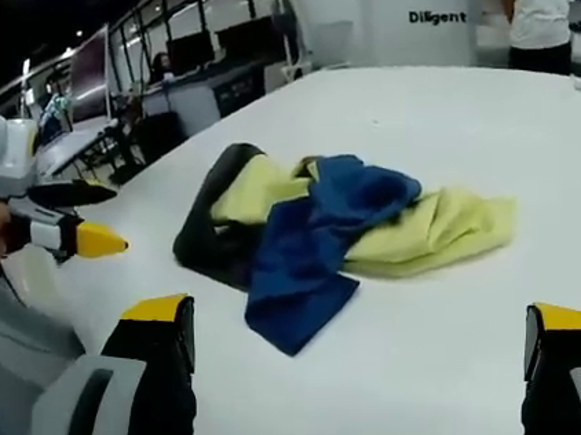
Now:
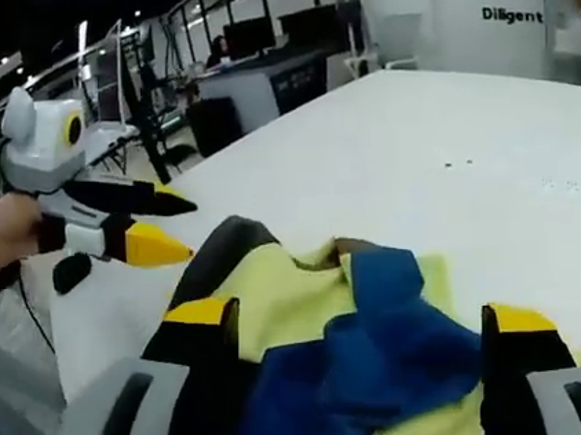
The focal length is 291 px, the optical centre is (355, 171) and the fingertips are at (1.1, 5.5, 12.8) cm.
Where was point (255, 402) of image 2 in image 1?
[260, 254]
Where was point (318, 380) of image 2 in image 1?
[307, 216]
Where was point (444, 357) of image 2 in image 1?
[383, 189]
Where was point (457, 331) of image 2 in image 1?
[392, 174]
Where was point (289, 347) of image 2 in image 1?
[285, 203]
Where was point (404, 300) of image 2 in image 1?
[353, 168]
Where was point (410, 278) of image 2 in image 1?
[356, 163]
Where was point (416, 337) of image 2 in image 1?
[364, 180]
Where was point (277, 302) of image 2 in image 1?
[272, 185]
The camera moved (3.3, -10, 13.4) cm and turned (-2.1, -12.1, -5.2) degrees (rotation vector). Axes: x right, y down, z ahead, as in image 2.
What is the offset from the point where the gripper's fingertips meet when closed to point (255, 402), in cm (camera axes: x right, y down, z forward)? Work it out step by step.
Match in image 1: (260, 254)
Lens distortion: too large to triangulate
Estimated depth ≈ 14.5 cm
Right of the camera ≈ -6.9 cm
Down from the camera ≈ 16.0 cm
Offset = (right, down, depth) - fingertips = (-6.9, 16.0, 14.5) - (1.1, 5.5, 12.8) = (-8.0, 10.5, 1.7) cm
Between the fingers? no
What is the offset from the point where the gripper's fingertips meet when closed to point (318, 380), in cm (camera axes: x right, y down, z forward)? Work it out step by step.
Match in image 1: (307, 216)
Lens distortion: too large to triangulate
Estimated depth ≈ 14.8 cm
Right of the camera ≈ -2.3 cm
Down from the camera ≈ 13.2 cm
Offset = (right, down, depth) - fingertips = (-2.3, 13.2, 14.8) - (1.1, 5.5, 12.8) = (-3.4, 7.7, 2.0) cm
Between the fingers? no
